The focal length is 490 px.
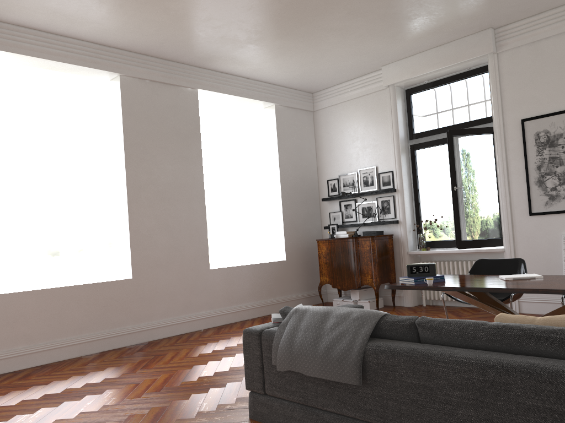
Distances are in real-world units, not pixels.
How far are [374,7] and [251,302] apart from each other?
4.71 metres

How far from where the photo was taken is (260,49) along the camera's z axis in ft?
23.0

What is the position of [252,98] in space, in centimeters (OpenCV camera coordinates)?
(-50, -210, 828)

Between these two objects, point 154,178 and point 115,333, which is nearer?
point 115,333

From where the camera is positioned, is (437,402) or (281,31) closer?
(437,402)

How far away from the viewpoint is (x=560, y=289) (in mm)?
3627

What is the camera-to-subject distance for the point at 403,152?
8.10 metres

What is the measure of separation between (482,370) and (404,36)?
18.8ft

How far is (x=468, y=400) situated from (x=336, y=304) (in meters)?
6.07

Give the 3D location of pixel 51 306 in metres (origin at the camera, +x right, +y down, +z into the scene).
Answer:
(-2.75, 1.01, 5.83)

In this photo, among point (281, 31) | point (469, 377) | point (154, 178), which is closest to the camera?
point (469, 377)

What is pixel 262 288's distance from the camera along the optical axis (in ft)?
26.9

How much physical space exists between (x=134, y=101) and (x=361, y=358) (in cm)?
533

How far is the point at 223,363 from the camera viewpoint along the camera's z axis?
5.17 metres

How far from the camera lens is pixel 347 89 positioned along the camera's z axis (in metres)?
8.73

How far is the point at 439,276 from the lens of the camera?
4.69 meters

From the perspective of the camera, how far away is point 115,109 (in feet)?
22.2

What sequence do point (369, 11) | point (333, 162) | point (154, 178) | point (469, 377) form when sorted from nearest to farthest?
1. point (469, 377)
2. point (369, 11)
3. point (154, 178)
4. point (333, 162)

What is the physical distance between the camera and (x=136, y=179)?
672 cm

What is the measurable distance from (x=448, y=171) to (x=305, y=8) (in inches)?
138

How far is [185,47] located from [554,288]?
17.7ft

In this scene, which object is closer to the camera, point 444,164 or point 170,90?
point 170,90

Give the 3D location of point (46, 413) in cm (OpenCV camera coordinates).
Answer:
(-191, 155, 395)
